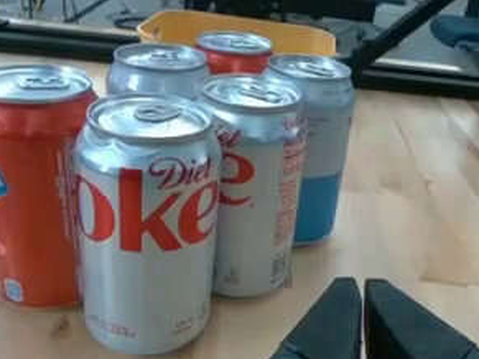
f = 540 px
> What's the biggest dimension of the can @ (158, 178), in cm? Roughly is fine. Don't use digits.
Twelve centimetres
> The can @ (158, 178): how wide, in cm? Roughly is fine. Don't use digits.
Six centimetres
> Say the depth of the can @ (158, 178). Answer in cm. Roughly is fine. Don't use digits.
Twenty-two centimetres
